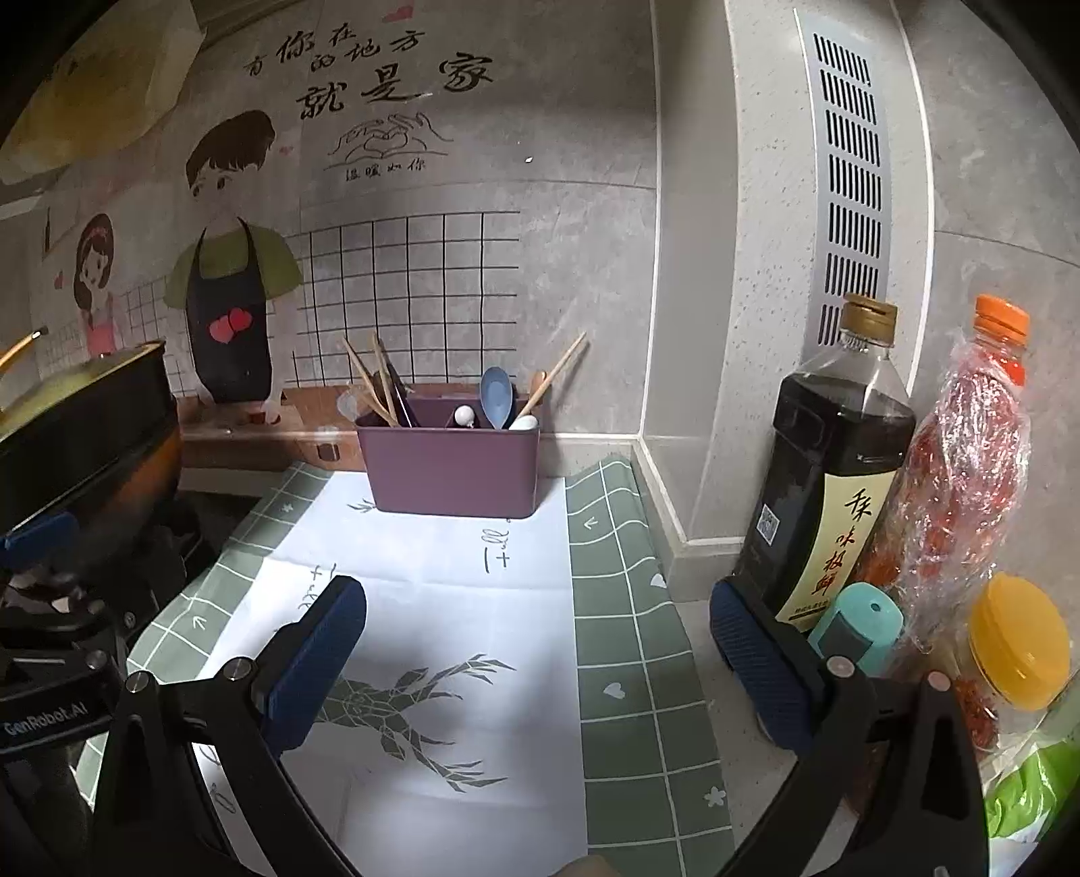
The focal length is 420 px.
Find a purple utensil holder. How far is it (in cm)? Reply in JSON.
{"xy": [433, 467], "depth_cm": 40.1}
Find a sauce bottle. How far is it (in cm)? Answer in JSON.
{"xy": [842, 421], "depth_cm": 16.4}
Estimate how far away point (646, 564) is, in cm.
34.1
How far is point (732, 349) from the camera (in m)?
0.24
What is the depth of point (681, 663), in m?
0.26
